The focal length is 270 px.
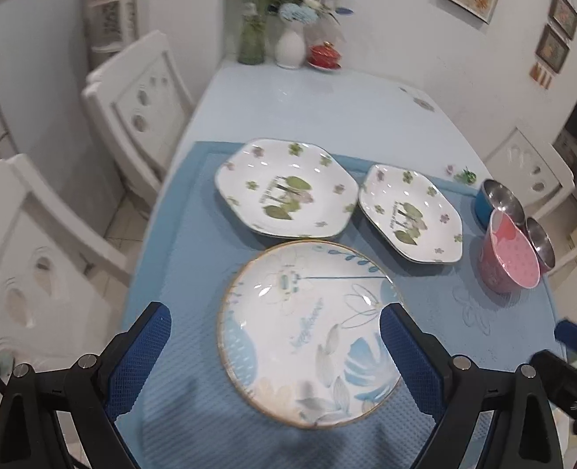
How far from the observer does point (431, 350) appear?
0.242 ft

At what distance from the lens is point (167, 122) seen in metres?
0.521

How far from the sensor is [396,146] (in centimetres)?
54.9

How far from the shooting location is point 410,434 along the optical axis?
0.216 m

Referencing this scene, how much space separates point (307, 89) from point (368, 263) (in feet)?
1.790

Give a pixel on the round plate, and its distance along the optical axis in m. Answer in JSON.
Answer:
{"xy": [311, 332], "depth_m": 0.266}

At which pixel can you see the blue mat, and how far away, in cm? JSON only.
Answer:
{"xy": [197, 244], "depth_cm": 31.4}

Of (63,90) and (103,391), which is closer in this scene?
(103,391)

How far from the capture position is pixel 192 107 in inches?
25.41

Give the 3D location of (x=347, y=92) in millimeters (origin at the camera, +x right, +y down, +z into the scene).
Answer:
(174, -404, 685)

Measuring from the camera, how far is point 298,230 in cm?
33.3

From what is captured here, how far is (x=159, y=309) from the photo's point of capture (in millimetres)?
97

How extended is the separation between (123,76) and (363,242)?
0.476 metres

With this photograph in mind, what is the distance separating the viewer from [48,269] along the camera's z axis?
233mm

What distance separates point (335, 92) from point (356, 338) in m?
0.647

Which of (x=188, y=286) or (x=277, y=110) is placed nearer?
(x=188, y=286)

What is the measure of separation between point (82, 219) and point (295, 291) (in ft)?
3.444

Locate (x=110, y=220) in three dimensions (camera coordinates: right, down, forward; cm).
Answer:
(-87.2, -6.6, 112.0)
